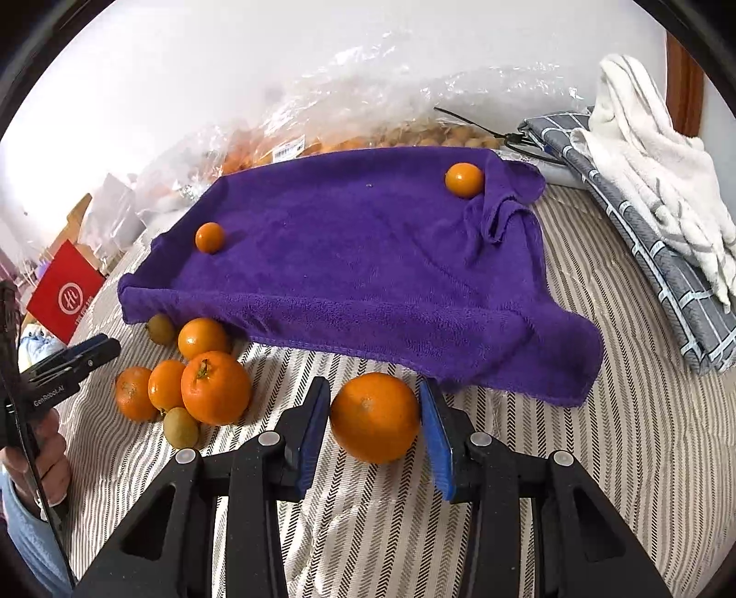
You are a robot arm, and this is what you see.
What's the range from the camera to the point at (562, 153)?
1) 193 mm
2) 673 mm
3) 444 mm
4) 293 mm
1
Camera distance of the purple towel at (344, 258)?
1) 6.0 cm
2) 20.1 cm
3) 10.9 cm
2
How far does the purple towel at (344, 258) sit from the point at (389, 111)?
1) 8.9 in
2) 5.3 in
1
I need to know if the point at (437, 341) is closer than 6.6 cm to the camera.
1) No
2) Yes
1
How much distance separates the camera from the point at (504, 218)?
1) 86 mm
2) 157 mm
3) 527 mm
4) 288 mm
2
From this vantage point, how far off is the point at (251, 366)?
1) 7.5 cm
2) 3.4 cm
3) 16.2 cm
3
